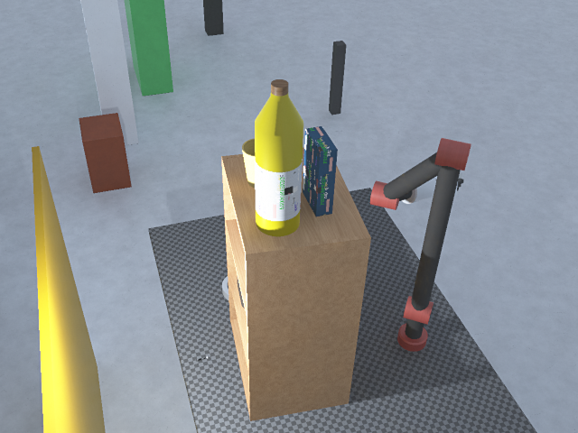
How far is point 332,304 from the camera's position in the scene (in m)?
1.395

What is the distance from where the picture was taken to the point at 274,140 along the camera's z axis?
114.6 centimetres

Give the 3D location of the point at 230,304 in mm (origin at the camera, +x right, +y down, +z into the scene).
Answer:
(-159, 241, 1800)

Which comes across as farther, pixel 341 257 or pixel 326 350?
pixel 326 350

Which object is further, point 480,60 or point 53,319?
point 480,60

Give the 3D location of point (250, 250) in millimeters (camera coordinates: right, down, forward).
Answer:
(-73, 65, 1257)

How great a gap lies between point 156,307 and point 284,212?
5.302 ft

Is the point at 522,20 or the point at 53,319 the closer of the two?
the point at 53,319

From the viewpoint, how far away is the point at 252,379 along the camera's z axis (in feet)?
4.921

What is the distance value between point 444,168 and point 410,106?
2.675m

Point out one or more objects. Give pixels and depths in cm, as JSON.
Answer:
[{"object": "bottle", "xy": [278, 163], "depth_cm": 117.7}]

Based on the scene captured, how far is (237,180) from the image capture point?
4.679 feet

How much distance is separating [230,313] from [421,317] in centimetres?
51.8

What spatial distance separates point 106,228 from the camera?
309.7 cm

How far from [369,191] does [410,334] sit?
0.691 meters

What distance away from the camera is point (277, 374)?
1.510 meters

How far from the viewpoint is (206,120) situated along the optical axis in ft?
12.642

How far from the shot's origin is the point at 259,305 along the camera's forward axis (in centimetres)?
134.7
